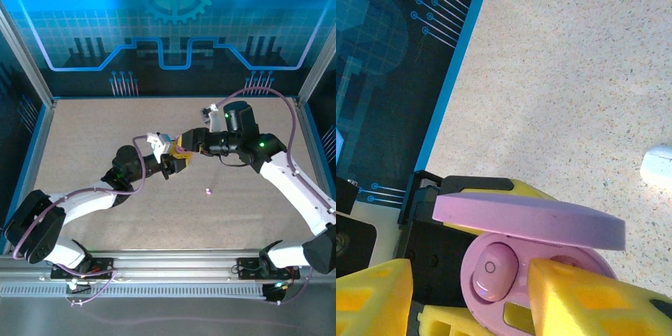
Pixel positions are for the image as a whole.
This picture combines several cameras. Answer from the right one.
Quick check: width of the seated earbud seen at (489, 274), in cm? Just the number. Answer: 1.5
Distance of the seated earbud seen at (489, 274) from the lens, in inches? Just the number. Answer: 3.9
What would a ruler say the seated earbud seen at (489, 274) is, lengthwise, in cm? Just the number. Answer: 2.2
